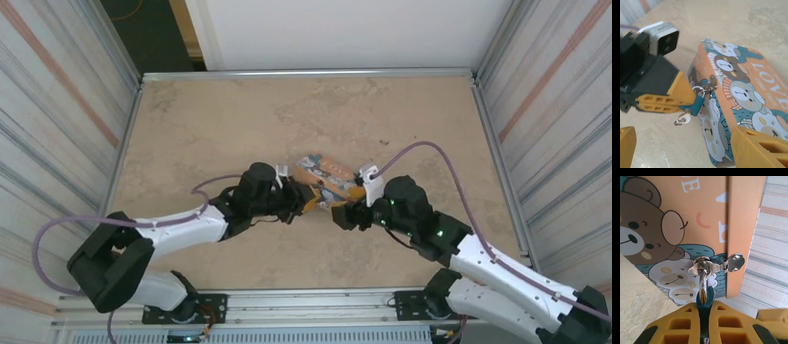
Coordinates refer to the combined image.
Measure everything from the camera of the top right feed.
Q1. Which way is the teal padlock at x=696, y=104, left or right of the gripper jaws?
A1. Confirmed: right.

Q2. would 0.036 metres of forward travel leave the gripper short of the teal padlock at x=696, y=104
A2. Yes

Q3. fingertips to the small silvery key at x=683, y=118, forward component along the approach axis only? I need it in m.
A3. 0.057 metres along the approach axis.

